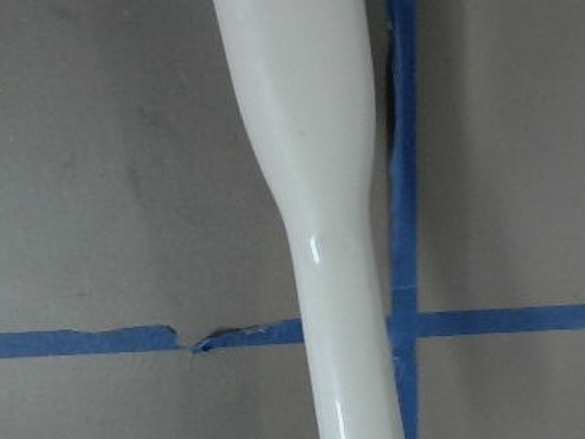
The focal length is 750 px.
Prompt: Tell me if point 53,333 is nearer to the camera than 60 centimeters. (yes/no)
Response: yes

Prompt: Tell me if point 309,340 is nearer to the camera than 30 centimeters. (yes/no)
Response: yes

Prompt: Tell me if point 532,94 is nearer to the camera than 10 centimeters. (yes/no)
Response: no

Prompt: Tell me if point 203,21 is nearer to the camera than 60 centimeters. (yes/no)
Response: yes

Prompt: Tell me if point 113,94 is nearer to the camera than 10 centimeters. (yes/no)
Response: no

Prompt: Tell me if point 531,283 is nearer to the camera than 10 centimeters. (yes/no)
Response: no

